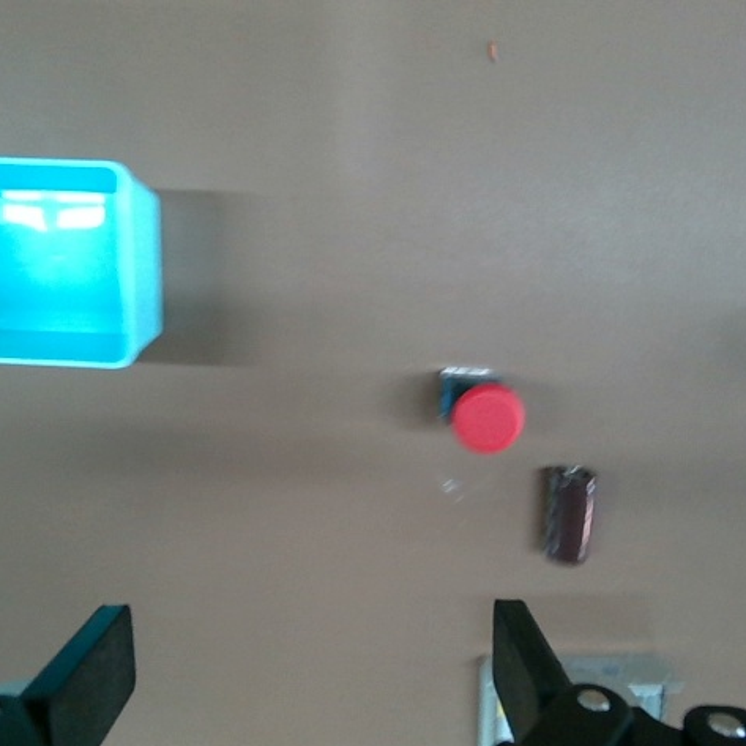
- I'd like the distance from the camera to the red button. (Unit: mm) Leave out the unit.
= 330
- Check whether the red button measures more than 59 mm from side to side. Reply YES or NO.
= NO
